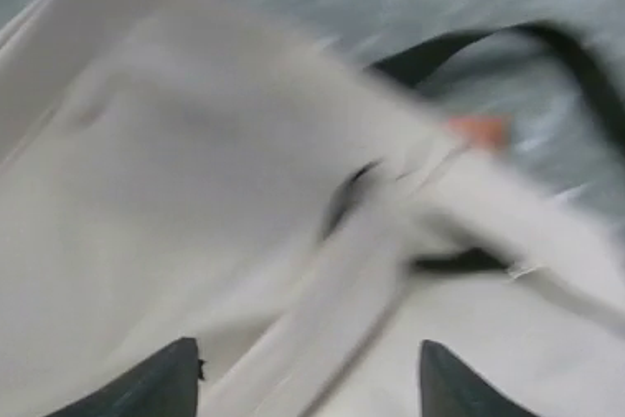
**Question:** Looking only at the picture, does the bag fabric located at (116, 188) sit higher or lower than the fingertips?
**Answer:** Higher.

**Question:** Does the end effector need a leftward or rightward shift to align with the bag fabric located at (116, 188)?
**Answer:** Left.

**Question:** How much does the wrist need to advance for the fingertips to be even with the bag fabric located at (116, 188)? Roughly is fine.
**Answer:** 6 inches.

